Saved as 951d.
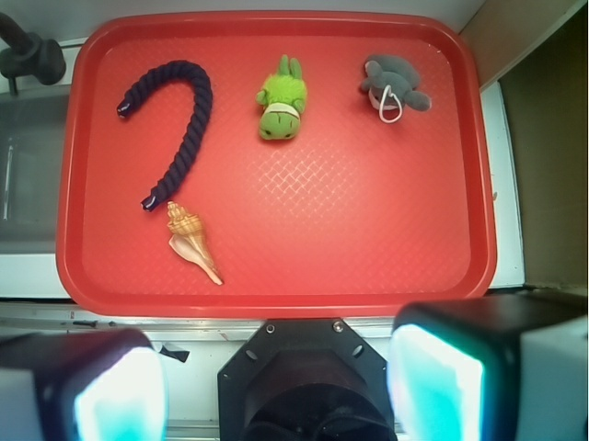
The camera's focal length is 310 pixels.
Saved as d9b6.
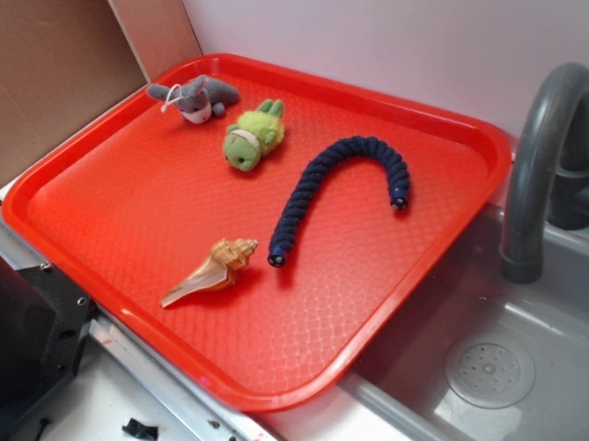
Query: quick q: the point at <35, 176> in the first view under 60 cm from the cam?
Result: yes
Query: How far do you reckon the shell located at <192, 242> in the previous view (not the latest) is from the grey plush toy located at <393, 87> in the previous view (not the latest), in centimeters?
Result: around 21.6 cm
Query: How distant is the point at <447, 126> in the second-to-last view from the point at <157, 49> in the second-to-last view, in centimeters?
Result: around 30.4 cm
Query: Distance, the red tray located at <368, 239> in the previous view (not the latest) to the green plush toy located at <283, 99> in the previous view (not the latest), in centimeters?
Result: around 14.9 cm
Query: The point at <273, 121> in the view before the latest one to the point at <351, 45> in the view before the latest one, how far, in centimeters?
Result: around 12.8 cm
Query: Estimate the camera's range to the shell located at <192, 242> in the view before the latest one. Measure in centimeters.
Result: around 26.0 cm
